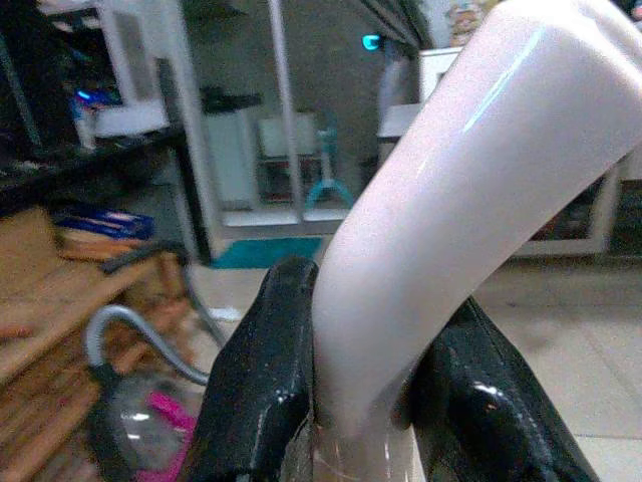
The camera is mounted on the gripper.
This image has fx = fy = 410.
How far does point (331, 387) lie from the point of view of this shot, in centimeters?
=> 6.7 centimeters.
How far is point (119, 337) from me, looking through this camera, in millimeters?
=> 932 millimeters.
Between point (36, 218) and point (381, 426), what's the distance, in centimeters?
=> 119.9 centimeters.
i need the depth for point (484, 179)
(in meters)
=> 0.056 meters.
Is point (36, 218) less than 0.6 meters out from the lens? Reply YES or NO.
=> NO.
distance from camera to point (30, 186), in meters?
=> 0.981 meters.
